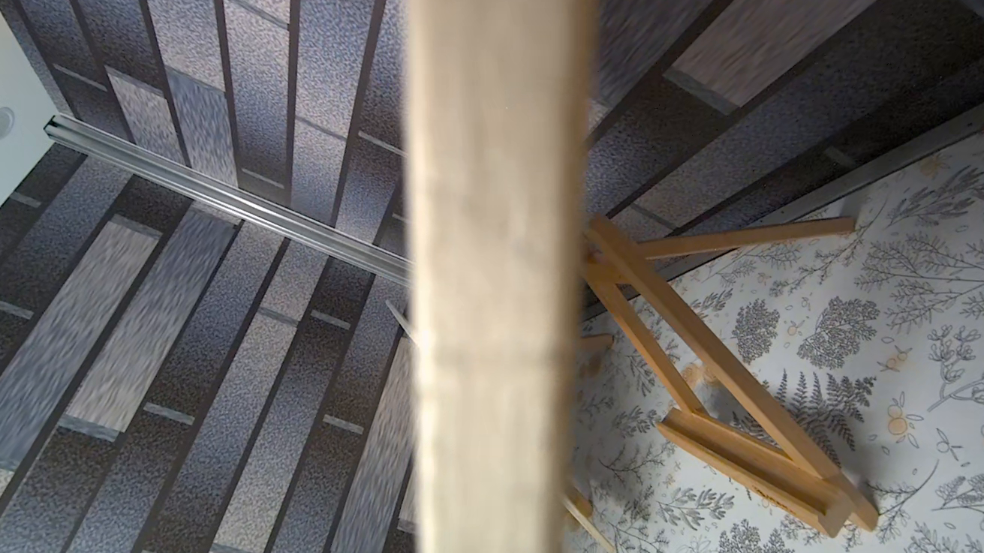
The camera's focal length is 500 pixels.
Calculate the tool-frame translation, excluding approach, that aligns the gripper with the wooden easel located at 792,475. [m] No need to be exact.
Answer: It's 0.22 m to the right and 0.22 m down.
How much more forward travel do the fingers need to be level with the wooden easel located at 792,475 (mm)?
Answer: 194 mm in the pointing direction.
